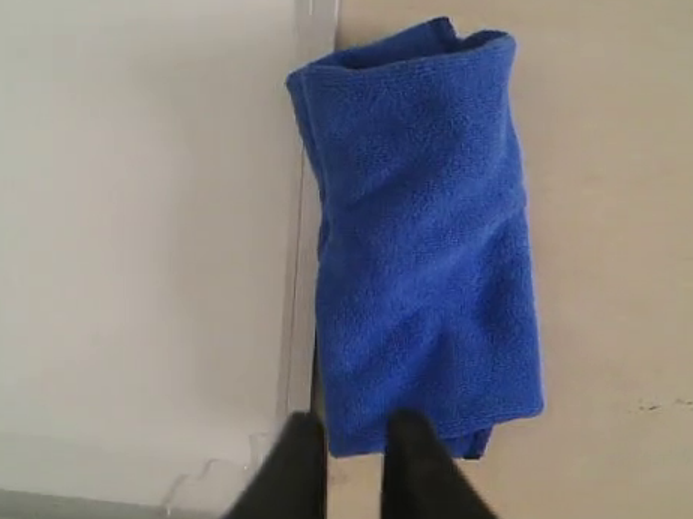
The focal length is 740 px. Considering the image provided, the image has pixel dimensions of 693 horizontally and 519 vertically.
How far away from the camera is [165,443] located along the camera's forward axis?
0.319m

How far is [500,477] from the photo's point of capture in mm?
307

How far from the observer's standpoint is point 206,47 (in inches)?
11.54

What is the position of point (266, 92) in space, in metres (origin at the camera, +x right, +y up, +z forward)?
(-0.032, 0.066, 0.293)

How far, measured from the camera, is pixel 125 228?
30.8 centimetres

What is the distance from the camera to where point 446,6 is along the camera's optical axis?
0.283 meters

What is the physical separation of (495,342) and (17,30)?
0.225 metres

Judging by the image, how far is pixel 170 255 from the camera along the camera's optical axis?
0.307 metres

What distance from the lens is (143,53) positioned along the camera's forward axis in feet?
0.972

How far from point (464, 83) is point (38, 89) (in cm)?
17.4

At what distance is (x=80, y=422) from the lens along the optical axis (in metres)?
0.322

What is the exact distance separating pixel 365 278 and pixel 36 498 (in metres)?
0.186

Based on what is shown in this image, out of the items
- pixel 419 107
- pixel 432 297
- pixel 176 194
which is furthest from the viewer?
pixel 176 194

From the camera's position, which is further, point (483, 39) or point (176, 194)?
point (176, 194)

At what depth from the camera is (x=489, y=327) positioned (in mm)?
278

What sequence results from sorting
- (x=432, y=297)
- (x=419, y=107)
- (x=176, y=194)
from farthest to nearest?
1. (x=176, y=194)
2. (x=432, y=297)
3. (x=419, y=107)

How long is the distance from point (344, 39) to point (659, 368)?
0.180 m

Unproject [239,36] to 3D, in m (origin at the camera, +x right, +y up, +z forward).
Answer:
(-0.042, 0.087, 0.291)

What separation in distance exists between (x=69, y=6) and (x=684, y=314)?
0.270 meters

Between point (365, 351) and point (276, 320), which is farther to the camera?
point (276, 320)

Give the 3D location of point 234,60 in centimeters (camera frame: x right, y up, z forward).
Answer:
(-4.4, 7.8, 29.3)

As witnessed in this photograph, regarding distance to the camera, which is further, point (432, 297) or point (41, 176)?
point (41, 176)

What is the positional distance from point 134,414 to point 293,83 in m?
0.157
